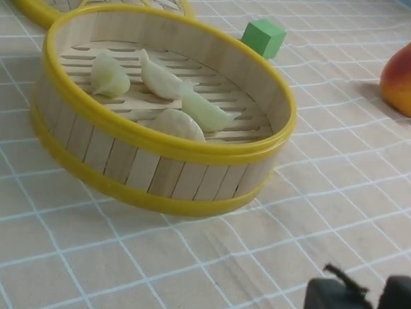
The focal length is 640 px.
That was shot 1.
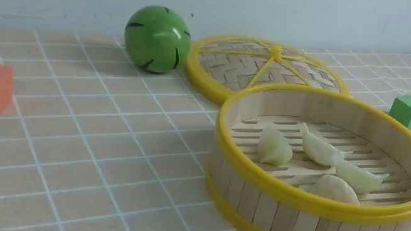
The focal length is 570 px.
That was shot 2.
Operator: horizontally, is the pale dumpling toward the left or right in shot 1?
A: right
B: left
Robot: B
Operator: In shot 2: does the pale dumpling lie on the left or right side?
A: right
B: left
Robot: A
